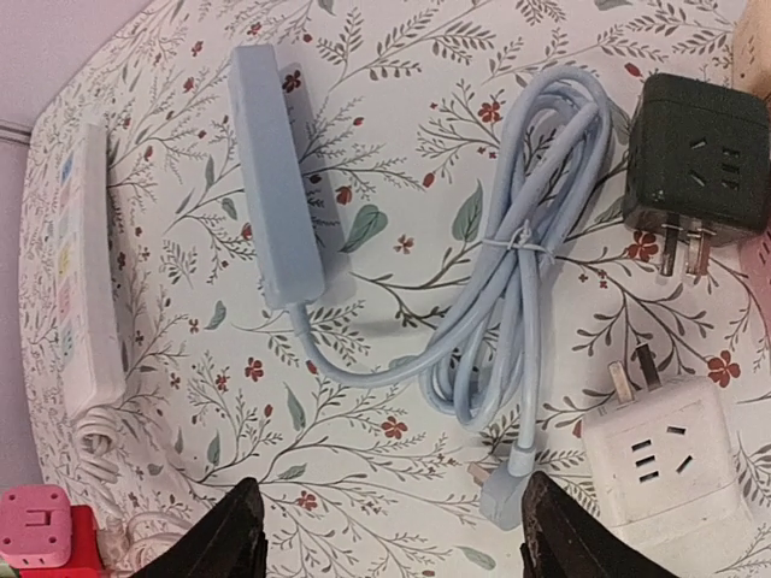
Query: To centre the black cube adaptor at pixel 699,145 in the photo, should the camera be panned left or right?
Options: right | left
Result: right
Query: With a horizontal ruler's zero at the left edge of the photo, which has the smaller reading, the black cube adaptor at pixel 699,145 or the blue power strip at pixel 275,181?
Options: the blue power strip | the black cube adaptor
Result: the blue power strip
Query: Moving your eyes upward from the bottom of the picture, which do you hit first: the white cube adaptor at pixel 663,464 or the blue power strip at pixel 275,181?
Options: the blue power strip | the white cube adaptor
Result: the white cube adaptor
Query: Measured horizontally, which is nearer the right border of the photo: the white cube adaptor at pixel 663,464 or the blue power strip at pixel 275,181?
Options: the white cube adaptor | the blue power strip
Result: the white cube adaptor
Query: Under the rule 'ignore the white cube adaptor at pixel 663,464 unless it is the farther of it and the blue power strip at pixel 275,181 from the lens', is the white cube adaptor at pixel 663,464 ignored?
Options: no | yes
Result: yes
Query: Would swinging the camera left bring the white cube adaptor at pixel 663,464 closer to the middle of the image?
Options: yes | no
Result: no
